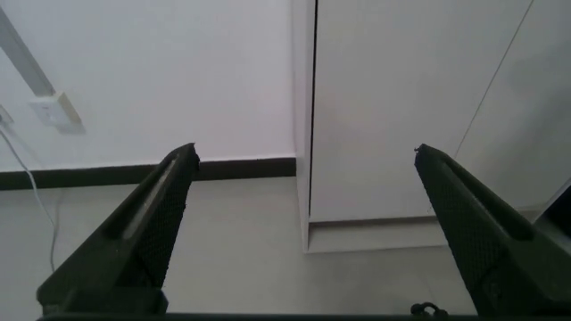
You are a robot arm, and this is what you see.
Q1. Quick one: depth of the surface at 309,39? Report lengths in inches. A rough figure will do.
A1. 12 in

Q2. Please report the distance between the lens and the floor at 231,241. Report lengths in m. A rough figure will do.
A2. 0.61 m

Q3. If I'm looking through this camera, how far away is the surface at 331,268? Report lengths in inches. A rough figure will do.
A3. 22 in

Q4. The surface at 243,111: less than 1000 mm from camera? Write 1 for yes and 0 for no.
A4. 1

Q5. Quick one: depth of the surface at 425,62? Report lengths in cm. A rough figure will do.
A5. 32 cm

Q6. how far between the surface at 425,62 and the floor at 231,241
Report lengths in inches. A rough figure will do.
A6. 19 in

